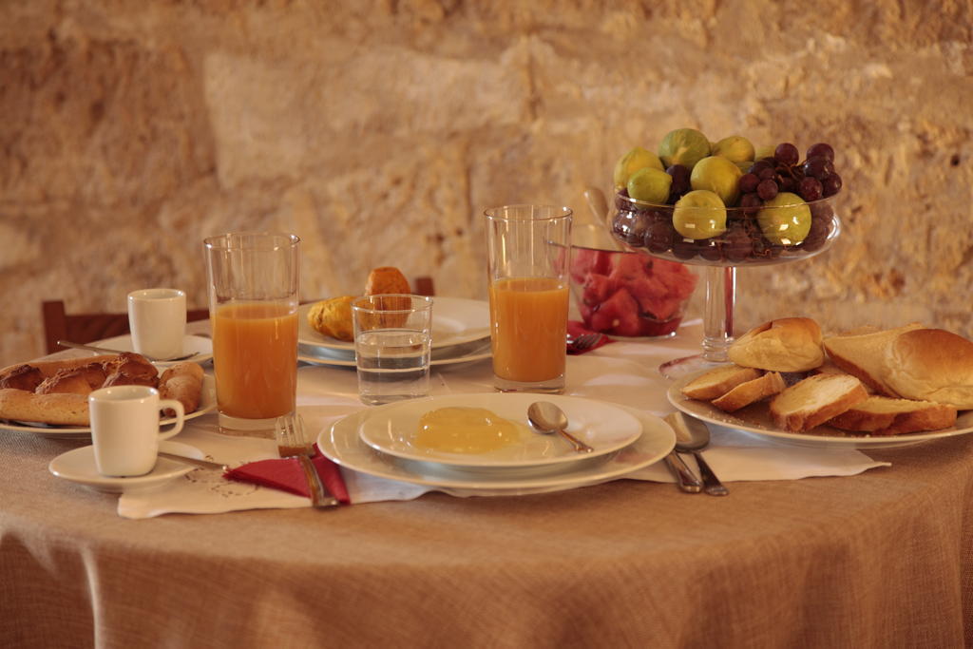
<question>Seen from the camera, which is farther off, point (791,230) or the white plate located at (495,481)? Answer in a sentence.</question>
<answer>That would be point (791,230).</answer>
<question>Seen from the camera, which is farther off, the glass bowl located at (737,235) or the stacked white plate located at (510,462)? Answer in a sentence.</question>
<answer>That would be the glass bowl.</answer>
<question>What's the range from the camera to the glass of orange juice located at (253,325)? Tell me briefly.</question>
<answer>Close to 4.5 ft.</answer>
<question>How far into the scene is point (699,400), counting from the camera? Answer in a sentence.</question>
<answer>I'd say 4.5 ft.</answer>
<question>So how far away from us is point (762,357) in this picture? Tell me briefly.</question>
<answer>4.6 ft, roughly.</answer>
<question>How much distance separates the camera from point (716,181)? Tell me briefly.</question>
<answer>Looks like 4.7 ft.</answer>
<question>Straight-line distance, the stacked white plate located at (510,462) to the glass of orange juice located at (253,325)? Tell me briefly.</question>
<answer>0.9 ft or so.</answer>
